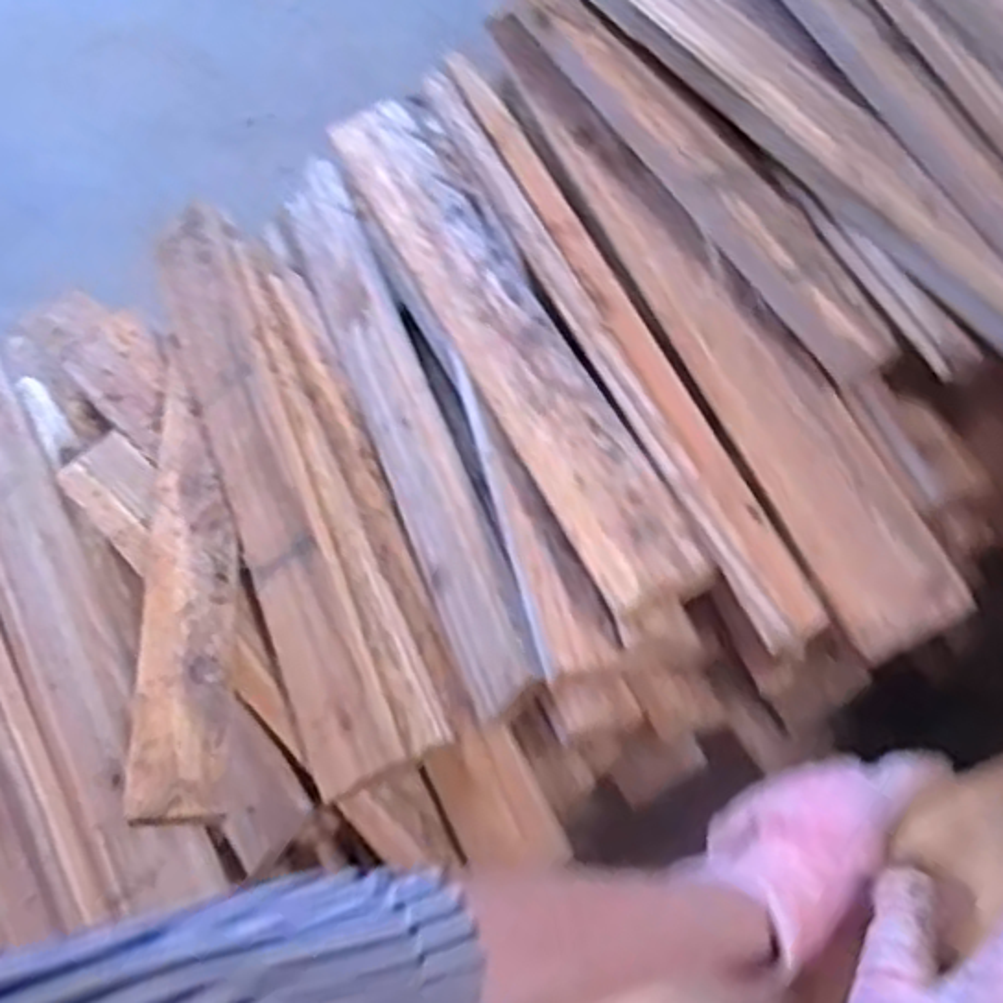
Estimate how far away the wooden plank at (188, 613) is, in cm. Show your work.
Endpoints: (176, 353), (129, 823)
Real span ~ 34.0 cm
Span in pixels = sqrt((176 - 129)**2 + (823 - 353)**2) = 472 px
Focal length ~ 1050 px
Distance = focal length * real span / span in pixels = 1050 * 34.0 / 472 = 75.6 cm
